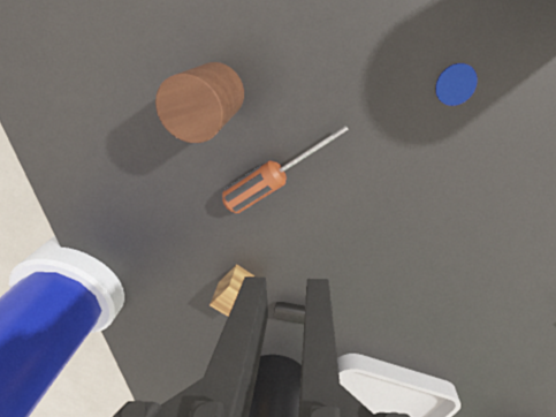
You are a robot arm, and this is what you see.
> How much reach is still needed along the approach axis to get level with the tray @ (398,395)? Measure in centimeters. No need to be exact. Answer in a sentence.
In the pointing direction, the distance still to close between the jaws and the tray is 15 centimeters.
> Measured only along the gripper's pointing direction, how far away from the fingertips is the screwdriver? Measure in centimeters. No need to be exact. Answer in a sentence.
The forward distance from the fingertips along the approach axis to the screwdriver is 12 centimeters.
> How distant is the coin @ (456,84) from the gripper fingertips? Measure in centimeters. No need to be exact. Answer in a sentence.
Measured at the fingertips, my distance to the coin @ (456,84) is 17 centimeters.
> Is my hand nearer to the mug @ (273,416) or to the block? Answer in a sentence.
Comparing the mug @ (273,416) with the block, the fingertips are nearer to the block.
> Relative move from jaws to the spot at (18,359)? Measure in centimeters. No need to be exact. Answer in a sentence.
My fingers reach the spot at (18,359) once I move 18 centimeters to the left, 10 centimeters down and 5 centimeters forward.
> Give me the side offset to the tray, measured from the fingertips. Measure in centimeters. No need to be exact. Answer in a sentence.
The off-center distance of the tray from the gripper centerline is 11 centimeters to the right.
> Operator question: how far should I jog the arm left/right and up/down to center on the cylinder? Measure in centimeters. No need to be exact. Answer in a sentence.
In its own frame, the gripper should go toward the cylinder by 5 centimeters to the left and 5 centimeters up.
